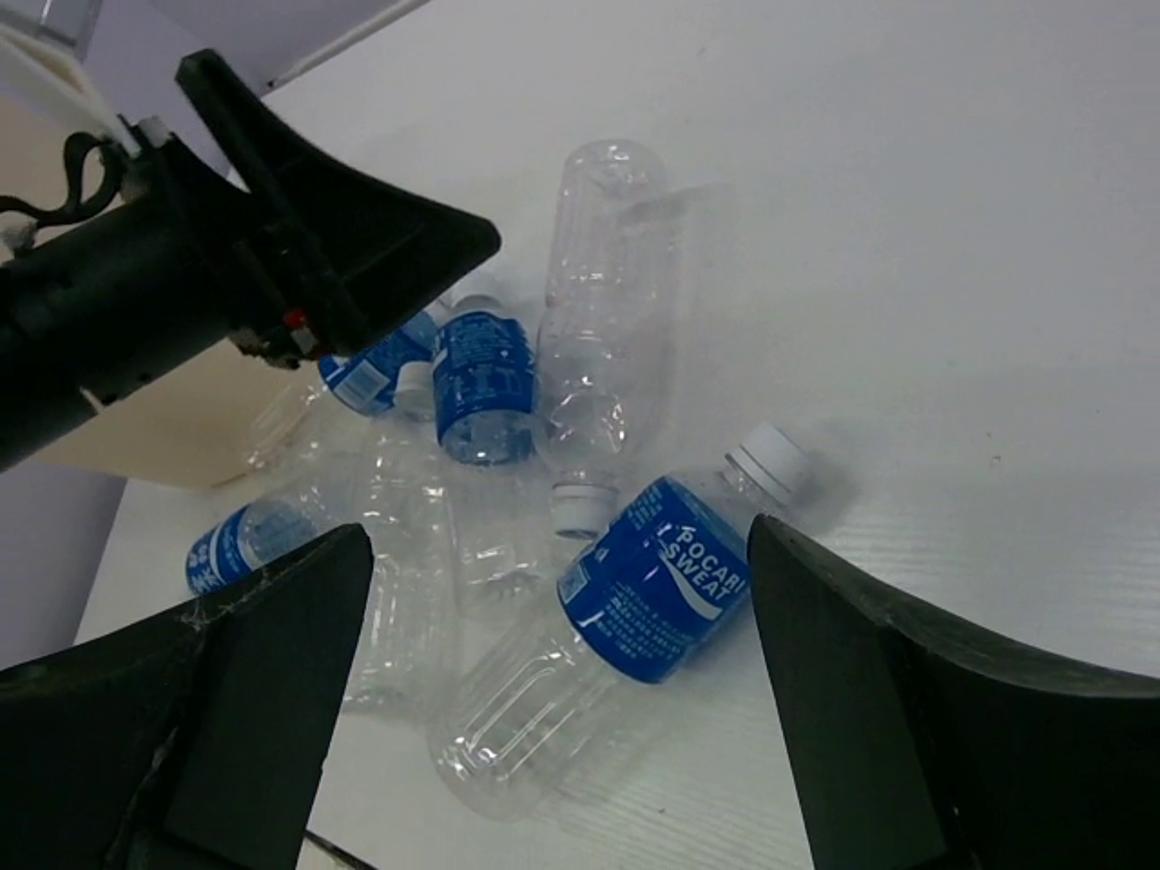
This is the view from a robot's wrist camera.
Suppose a toy car drives from the cap at (767,454) straight to the photo's left side. Does it have to cross the middle of the photo?

yes

Is a leftward sweep from the image centre the one that risks meeting the cap at (767,454)?

no

